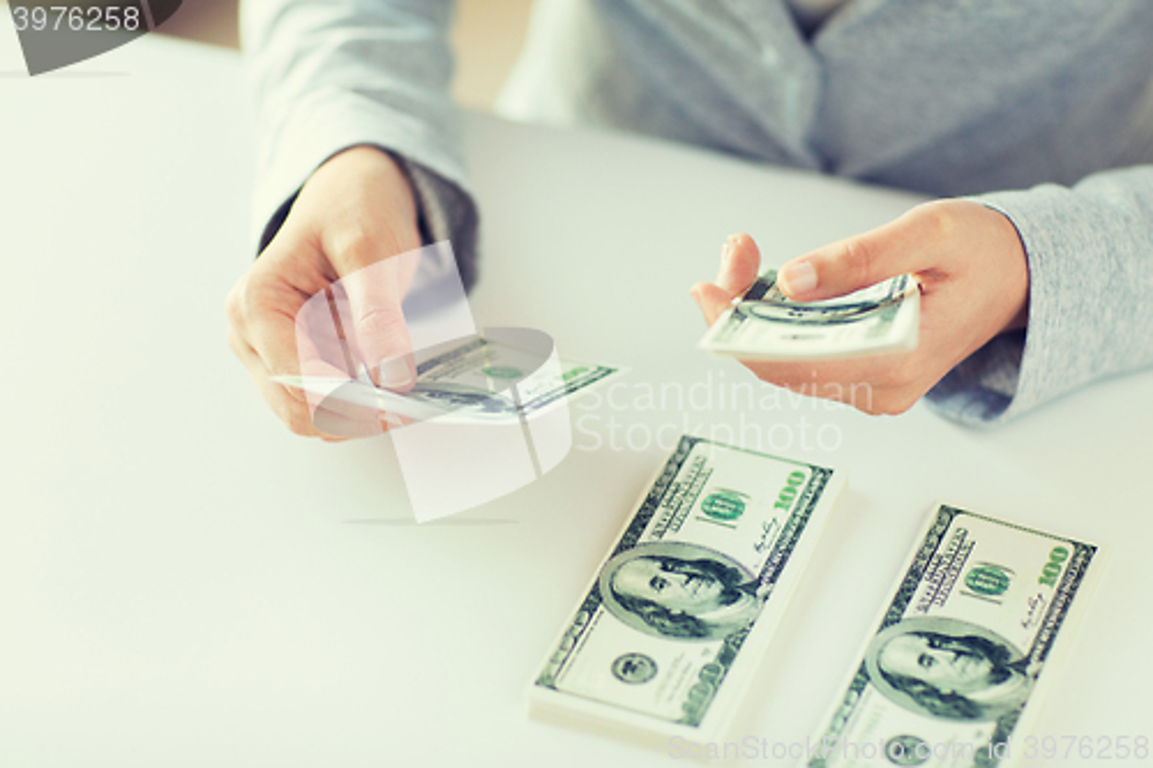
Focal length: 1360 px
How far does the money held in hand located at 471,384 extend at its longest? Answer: about 6in
